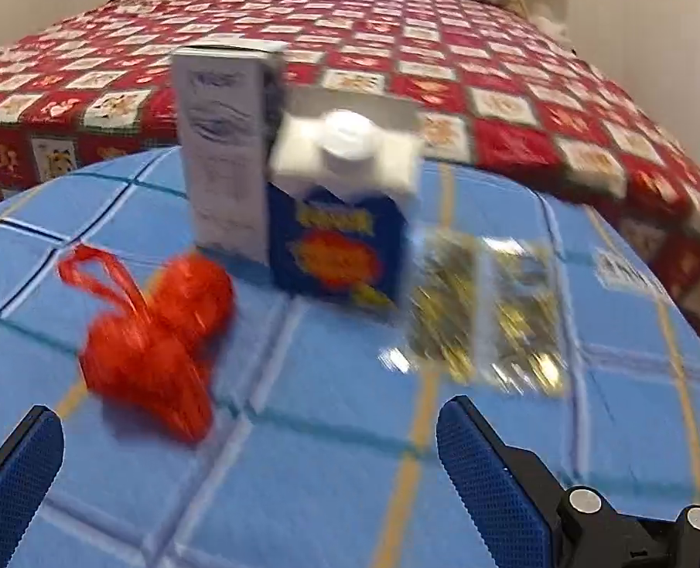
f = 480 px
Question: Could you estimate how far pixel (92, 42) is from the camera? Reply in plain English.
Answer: The depth of pixel (92, 42) is 33.1 inches.

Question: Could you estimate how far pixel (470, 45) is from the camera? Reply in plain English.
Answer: The depth of pixel (470, 45) is 35.8 inches.

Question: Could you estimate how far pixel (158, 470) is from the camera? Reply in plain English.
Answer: The depth of pixel (158, 470) is 7.0 inches.

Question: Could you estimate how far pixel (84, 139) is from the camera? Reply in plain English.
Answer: The depth of pixel (84, 139) is 20.6 inches.

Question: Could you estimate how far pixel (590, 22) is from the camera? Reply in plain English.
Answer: The depth of pixel (590, 22) is 77.9 inches.

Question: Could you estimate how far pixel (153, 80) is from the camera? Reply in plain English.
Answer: The depth of pixel (153, 80) is 22.3 inches.

